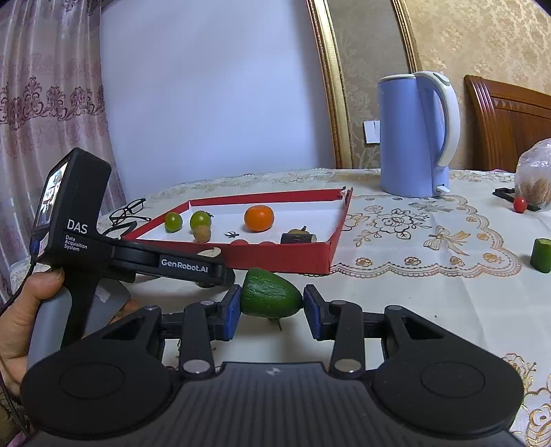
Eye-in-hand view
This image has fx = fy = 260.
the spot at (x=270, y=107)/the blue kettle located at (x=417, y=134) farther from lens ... spot at (x=270, y=107)
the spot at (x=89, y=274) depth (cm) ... 13.9
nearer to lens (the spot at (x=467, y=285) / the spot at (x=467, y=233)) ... spot at (x=467, y=285)
